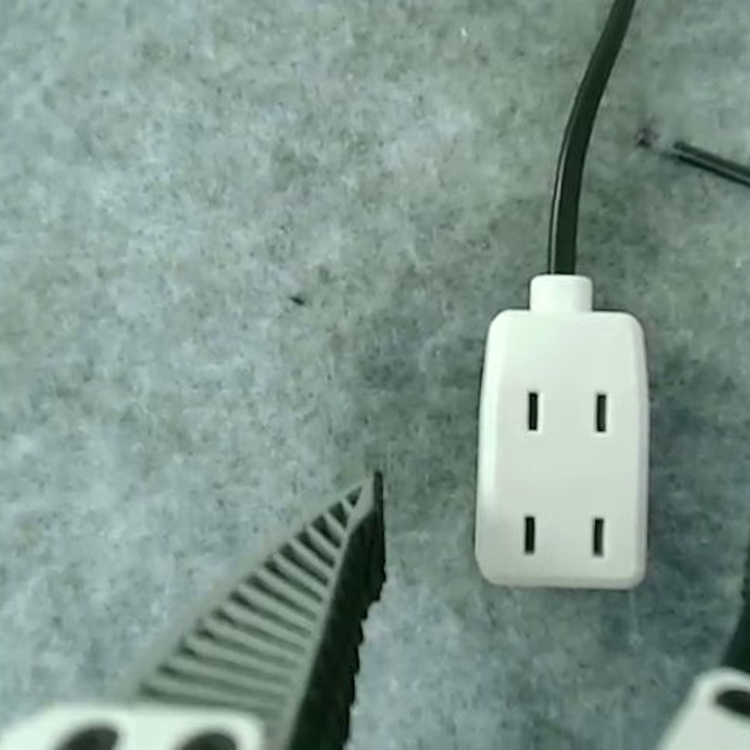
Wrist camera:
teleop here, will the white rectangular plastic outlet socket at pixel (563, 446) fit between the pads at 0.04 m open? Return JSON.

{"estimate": true}

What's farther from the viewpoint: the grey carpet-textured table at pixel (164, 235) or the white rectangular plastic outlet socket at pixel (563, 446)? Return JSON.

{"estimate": "grey carpet-textured table"}

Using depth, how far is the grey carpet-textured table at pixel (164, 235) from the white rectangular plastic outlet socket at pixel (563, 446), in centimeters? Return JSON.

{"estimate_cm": 9.3}

